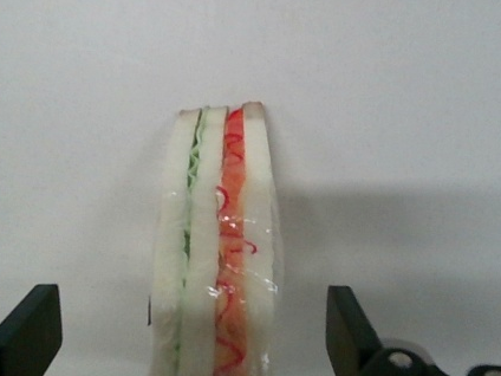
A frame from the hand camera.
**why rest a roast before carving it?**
so it keeps its juices

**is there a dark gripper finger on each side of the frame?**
yes, one left and one right

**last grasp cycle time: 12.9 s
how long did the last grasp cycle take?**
The last grasp cycle took 12.9 s.

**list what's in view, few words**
wrapped sandwich, two black gripper fingers, pale surface

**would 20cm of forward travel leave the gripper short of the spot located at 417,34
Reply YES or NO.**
NO

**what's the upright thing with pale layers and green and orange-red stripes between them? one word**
Sandwich

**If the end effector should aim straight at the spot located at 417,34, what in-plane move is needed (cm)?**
11.3cm to the right, then 9.7cm up

